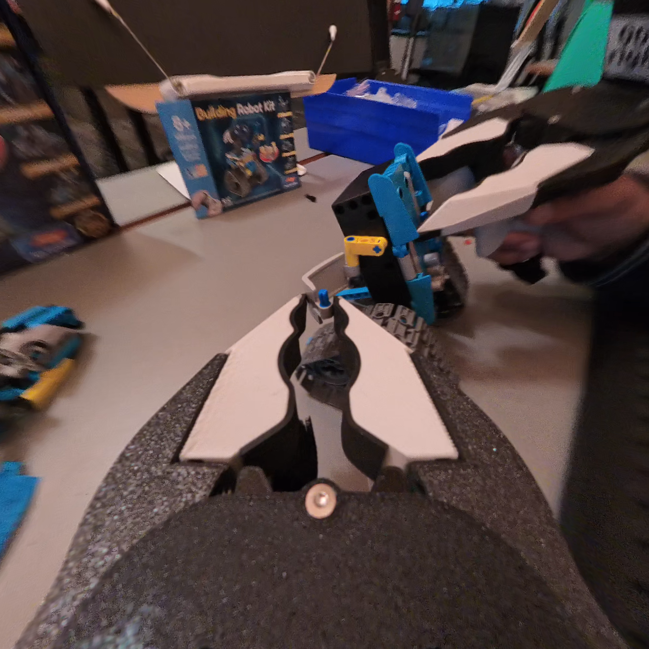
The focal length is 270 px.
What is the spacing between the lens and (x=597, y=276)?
0.825ft

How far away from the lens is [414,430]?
6.9cm

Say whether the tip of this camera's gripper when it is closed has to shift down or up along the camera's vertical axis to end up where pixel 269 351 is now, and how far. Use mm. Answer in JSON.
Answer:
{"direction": "down", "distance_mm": 24}

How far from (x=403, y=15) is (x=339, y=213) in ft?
15.989

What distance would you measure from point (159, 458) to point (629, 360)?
0.328 m

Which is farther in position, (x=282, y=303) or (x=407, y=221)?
(x=282, y=303)

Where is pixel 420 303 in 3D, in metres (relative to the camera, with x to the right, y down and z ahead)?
(0.062, -0.014, 0.176)

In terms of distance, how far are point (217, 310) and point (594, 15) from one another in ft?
4.889

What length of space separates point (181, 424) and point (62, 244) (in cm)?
37.6

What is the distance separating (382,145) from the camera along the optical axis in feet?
1.684

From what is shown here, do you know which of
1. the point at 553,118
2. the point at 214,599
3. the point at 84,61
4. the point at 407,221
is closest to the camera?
the point at 214,599

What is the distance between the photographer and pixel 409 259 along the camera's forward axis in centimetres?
16.1

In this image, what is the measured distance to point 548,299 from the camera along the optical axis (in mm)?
298

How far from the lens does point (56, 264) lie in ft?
0.996

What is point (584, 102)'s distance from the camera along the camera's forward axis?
17.0cm

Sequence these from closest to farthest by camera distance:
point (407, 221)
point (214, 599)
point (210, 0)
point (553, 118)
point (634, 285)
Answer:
point (214, 599) < point (407, 221) < point (553, 118) < point (634, 285) < point (210, 0)

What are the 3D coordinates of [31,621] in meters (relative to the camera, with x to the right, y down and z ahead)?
(-0.140, 0.141, 0.130)

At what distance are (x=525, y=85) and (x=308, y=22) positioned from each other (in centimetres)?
360.4

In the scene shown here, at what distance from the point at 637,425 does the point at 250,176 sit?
1.580ft

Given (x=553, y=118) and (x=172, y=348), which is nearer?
(x=553, y=118)

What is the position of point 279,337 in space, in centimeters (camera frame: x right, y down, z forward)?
(-1.7, 0.5, 10.2)

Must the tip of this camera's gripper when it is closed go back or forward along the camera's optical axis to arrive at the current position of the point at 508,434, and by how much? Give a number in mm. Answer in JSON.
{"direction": "forward", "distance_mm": 45}

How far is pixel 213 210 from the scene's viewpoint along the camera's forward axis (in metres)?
0.387

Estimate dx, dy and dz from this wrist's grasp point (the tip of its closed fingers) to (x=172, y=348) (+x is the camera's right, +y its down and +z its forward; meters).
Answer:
(-0.133, 0.035, 0.084)

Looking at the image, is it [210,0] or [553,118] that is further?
[210,0]

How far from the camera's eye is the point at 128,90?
292mm

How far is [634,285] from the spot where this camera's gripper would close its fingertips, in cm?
29.2
